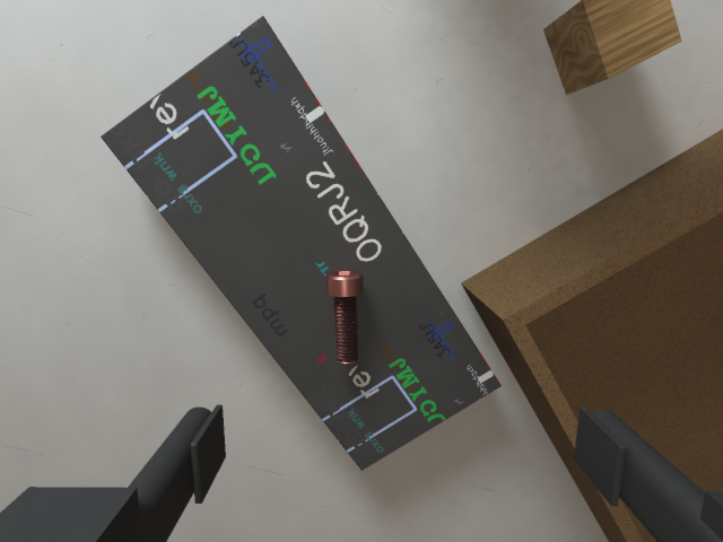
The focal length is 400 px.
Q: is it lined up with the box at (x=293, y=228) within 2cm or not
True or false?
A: False
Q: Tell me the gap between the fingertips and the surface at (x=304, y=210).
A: 12.9cm
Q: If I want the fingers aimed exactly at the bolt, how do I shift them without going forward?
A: Left 1.8cm, then up 0.0cm
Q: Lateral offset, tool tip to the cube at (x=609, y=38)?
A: Right 10.4cm
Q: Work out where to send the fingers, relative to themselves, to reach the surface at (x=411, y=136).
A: Right 1.8cm, then up 9.0cm, then forward 14.5cm
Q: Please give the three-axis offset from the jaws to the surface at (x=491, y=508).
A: Right 8.1cm, then down 15.9cm, then forward 15.4cm
